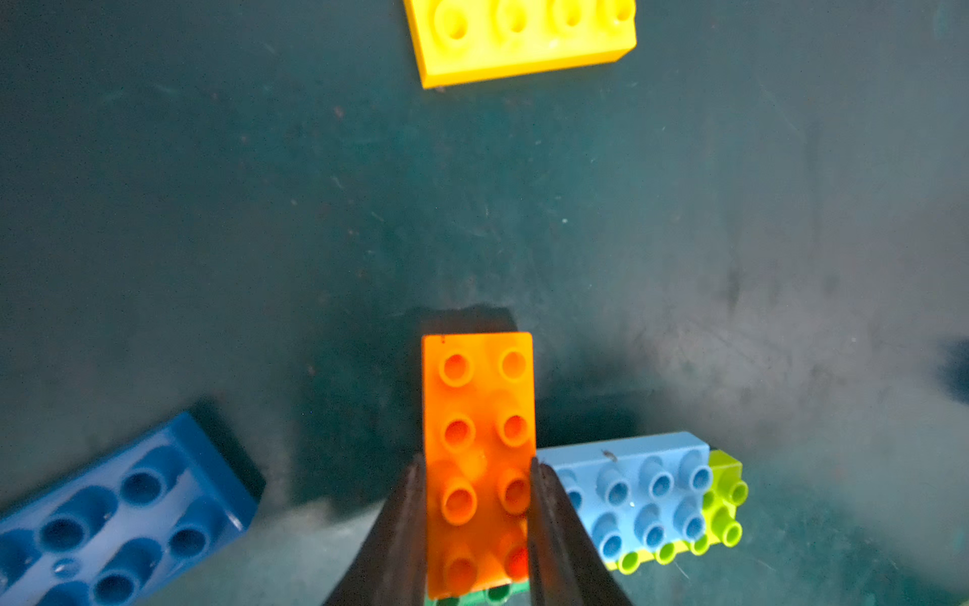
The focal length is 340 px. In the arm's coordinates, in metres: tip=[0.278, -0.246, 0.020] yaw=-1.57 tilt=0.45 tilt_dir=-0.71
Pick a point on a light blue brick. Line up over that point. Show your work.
Light blue brick: at (637, 482)
Going straight down, the gripper lands at: (482, 488)
Offset right in the image ≈ 0.047 m
Offset up in the image ≈ -0.003 m
Image right, in the arm's axes = (cos(yaw), sin(yaw)) = (cos(-1.57), sin(-1.57)) = (0.001, -1.000)
Image up, in the arm's axes = (-sin(yaw), cos(yaw)) = (1.000, 0.001)
Move = offset right × image right + offset up × image up = 0.047 × (0.001, -1.000) + (-0.003) × (1.000, 0.001) = (-0.003, -0.047) m
Goal = tip + move = (0.278, -0.246) + (-0.003, -0.047) = (0.275, -0.293) m
Distance to move = √((-0.003)² + (-0.047)²) = 0.047 m
Already lined up (within 0.02 m)? 0.047 ≥ 0.02, so no
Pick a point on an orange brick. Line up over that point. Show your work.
Orange brick: at (480, 420)
Going straight down, the gripper lands at: (482, 488)
Offset right in the image ≈ -0.002 m
Offset up in the image ≈ 0.021 m
Image right, in the arm's axes = (cos(yaw), sin(yaw)) = (cos(-1.57), sin(-1.57)) = (0.001, -1.000)
Image up, in the arm's axes = (-sin(yaw), cos(yaw)) = (1.000, 0.001)
Move = offset right × image right + offset up × image up = -0.002 × (0.001, -1.000) + 0.021 × (1.000, 0.001) = (0.021, 0.002) m
Goal = tip + move = (0.278, -0.246) + (0.021, 0.002) = (0.299, -0.244) m
Distance to move = √(0.021² + 0.002²) = 0.021 m
Already lined up (within 0.02 m)? 0.021 ≥ 0.02, so no
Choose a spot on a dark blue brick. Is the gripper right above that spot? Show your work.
Dark blue brick: at (121, 519)
Going straight down, the gripper lands at: (482, 488)
Offset right in the image ≈ -0.082 m
Offset up in the image ≈ 0.008 m, ignoring height (the point only appears below the landing spot because of the viewpoint)
Image right, in the arm's axes = (cos(yaw), sin(yaw)) = (cos(-1.57), sin(-1.57)) = (0.001, -1.000)
Image up, in the arm's axes = (-sin(yaw), cos(yaw)) = (1.000, 0.001)
Move = offset right × image right + offset up × image up = -0.082 × (0.001, -1.000) + 0.008 × (1.000, 0.001) = (0.008, 0.082) m
Goal = tip + move = (0.278, -0.246) + (0.008, 0.082) = (0.286, -0.164) m
Distance to move = √(0.008² + 0.082²) = 0.082 m
Lined up (within 0.02 m)? 0.082 ≥ 0.02, so no
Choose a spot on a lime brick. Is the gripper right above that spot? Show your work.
Lime brick: at (727, 498)
Going straight down, the gripper lands at: (482, 488)
Offset right in the image ≈ 0.088 m
Offset up in the image ≈ -0.019 m
Image right, in the arm's axes = (cos(yaw), sin(yaw)) = (cos(-1.57), sin(-1.57)) = (0.001, -1.000)
Image up, in the arm's axes = (-sin(yaw), cos(yaw)) = (1.000, 0.001)
Move = offset right × image right + offset up × image up = 0.088 × (0.001, -1.000) + (-0.019) × (1.000, 0.001) = (-0.019, -0.088) m
Goal = tip + move = (0.278, -0.246) + (-0.019, -0.088) = (0.259, -0.334) m
Distance to move = √((-0.019)² + (-0.088)²) = 0.090 m
Lined up (within 0.02 m)? 0.090 ≥ 0.02, so no
